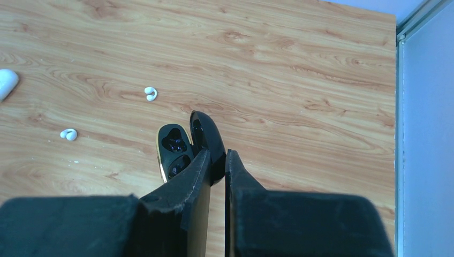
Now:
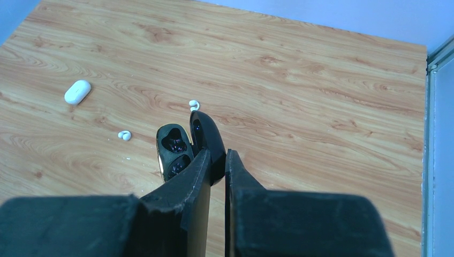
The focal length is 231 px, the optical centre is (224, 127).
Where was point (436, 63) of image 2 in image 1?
[404, 34]
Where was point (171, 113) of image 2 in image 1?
[124, 103]
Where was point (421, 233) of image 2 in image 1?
[394, 210]
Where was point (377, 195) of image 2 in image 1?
[352, 176]
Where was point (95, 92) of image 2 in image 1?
[25, 84]
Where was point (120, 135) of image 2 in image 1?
[63, 134]
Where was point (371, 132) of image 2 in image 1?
[344, 111]
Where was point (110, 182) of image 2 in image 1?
[56, 192]
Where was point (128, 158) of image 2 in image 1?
[76, 161]
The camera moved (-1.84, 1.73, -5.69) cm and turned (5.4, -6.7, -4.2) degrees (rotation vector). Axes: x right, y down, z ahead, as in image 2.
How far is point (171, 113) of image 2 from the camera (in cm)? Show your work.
Match in image 1: (124, 103)
Lens distortion: small
Without the rotation = (124, 103) rotated by (-5.4, 6.7, 4.2) degrees = (156, 119)
Shift in x = 156 - 171 = -15 px
Pixels from centre = 156 - 224 = -68 px
Depth = (focal length · move right - pixels from centre · move ahead) / shift = (231 · (-1.84) - (-68) · (-5.69)) / (-15) = (-425.04 - 386.92) / (-15) = -811.96 / (-15) = 54.1 cm
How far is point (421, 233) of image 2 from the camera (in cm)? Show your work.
Match in image 1: (394, 210)
Lens distortion: small
Without the rotation = (394, 210) rotated by (-5.4, 6.7, 4.2) degrees = (440, 261)
Shift in y = 261 - 233 = 28 px
Pixels from centre = 261 - 127 = 134 px
Depth = (focal length · move down - pixels from centre · move ahead) / shift = (231 · 1.73 - 134 · (-5.69)) / 28 = (399.63 - (-762.46)) / 28 = 1162.09 / 28 = 41.5 cm
